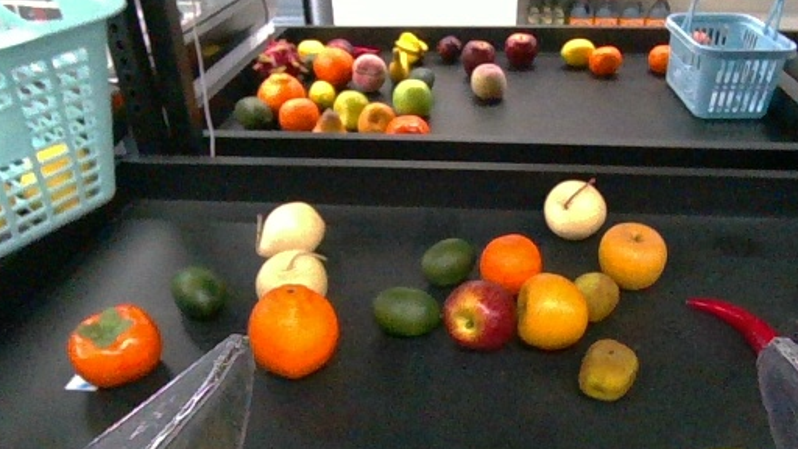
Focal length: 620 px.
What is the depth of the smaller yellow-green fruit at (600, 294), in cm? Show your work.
Real size ≈ 5.6 cm
Edge pixels: (591, 272), (609, 315)
Size in the image = sqrt((609 - 591)^2 + (315 - 272)^2) = 47 px
Distance = focal length * real size / size in the image = 620 * 5.6 / 47 = 73.9 cm
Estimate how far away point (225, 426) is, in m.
0.089
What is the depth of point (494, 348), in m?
0.701
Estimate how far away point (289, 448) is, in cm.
60.3
